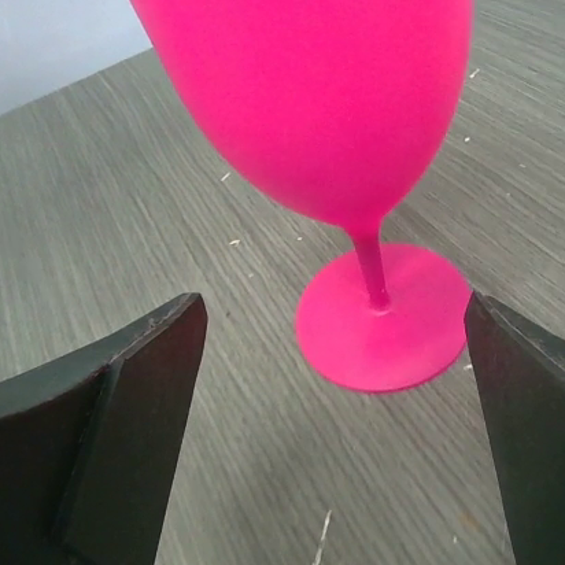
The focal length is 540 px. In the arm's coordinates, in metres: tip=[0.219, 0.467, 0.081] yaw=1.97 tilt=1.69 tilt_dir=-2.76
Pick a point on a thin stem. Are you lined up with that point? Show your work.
Thin stem: pixel (368, 250)
Going straight down, the gripper lands at: (333, 306)
Gap right in the image ≈ 0.009 m
Gap up in the image ≈ 0.039 m
Image right, in the arm's axes = (cos(yaw), sin(yaw)) = (cos(1.97), sin(1.97)) = (-0.389, 0.921)
Image up, in the arm's axes = (-sin(yaw), cos(yaw)) = (-0.921, -0.389)
Move = gap right · image right + gap up · image up = 0.009 · (-0.389, 0.921) + 0.039 · (-0.921, -0.389) = (-0.039, -0.007) m
Target = tip + move = (0.219, 0.467) + (-0.039, -0.007) = (0.180, 0.460) m
Length of the move = √((-0.039)² + (-0.007)²) = 0.040 m
Lined up (within 0.02 m)? 0.040 ≥ 0.02, so no
